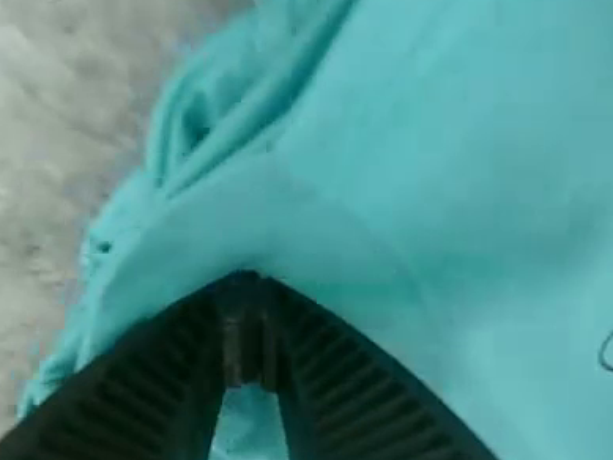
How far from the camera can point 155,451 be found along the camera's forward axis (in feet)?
0.29

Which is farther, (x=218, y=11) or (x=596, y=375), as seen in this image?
(x=596, y=375)

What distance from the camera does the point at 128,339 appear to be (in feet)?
0.35

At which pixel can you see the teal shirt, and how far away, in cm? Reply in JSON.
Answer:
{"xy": [544, 37], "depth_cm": 10.7}

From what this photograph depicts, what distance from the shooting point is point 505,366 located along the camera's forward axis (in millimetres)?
136

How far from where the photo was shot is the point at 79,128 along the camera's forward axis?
117mm

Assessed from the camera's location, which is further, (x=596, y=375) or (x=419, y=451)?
(x=596, y=375)

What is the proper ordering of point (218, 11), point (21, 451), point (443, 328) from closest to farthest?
point (21, 451) → point (218, 11) → point (443, 328)

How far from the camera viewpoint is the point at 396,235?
0.12 meters

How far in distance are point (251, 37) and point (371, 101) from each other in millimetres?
21

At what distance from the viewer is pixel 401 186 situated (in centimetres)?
11.8

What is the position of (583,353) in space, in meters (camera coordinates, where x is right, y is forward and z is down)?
(0.052, 0.134, 0.023)

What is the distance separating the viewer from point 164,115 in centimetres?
11.3

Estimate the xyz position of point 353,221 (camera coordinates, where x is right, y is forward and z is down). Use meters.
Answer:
(0.008, 0.121, -0.001)

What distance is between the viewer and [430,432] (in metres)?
0.09

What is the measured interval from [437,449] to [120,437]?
3.9 centimetres

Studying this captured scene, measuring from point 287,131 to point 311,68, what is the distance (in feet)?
0.03

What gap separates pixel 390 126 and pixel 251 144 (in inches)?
0.87
